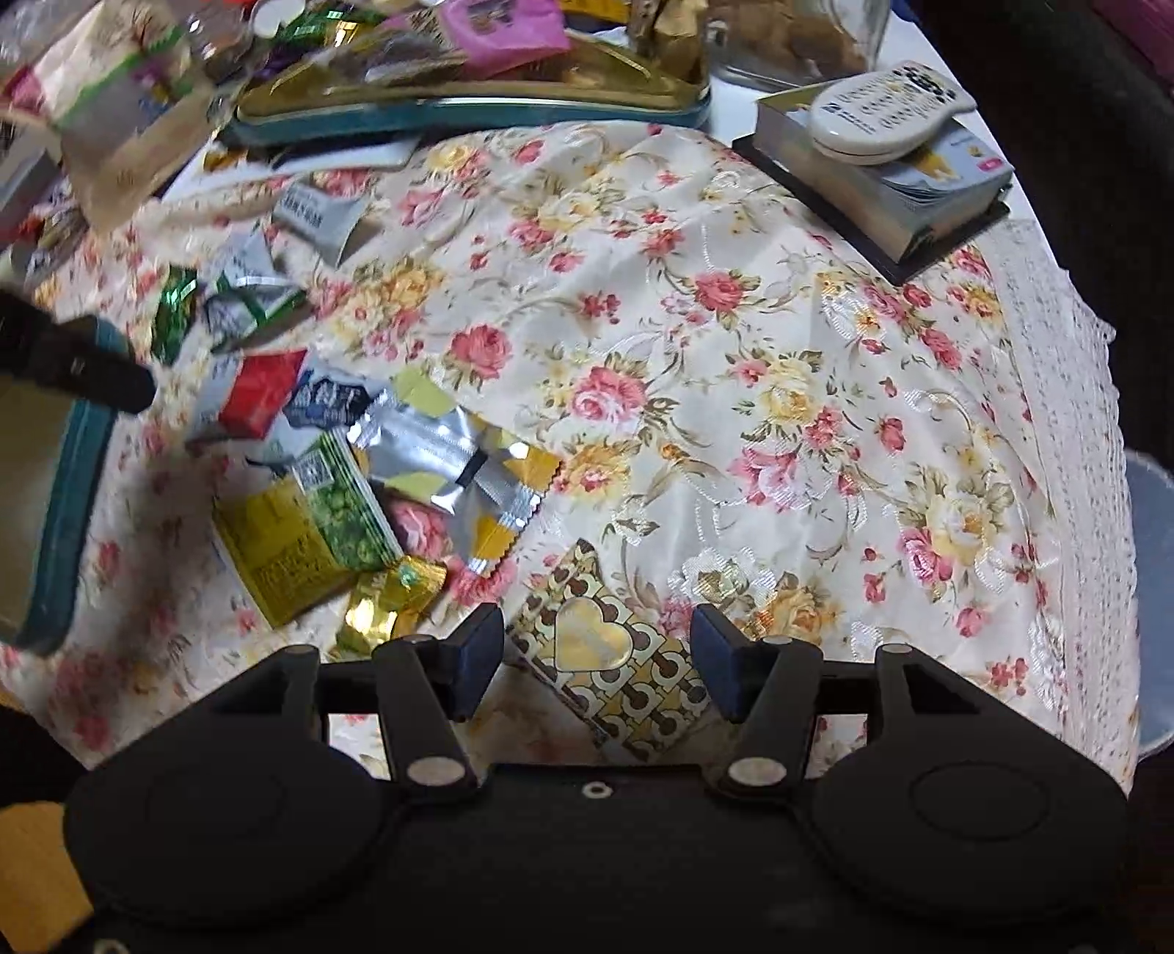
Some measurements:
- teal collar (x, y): Teal collar not visible
